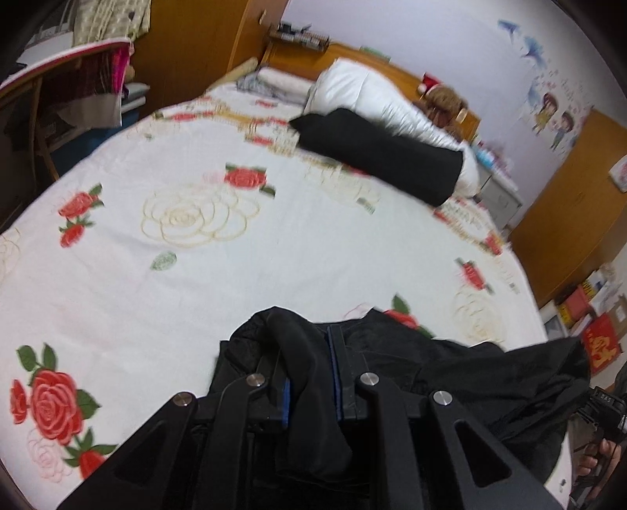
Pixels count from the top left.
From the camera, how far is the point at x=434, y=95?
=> 980 mm.
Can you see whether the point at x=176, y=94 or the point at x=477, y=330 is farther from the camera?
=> The point at x=176, y=94.
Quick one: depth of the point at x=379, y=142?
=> 615 mm.
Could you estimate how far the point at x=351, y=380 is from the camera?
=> 78 mm.
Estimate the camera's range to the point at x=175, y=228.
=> 315 mm.
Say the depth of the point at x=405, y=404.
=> 67 mm.
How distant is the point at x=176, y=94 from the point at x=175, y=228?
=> 1126 mm.
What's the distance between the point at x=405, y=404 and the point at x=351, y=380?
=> 22 mm.
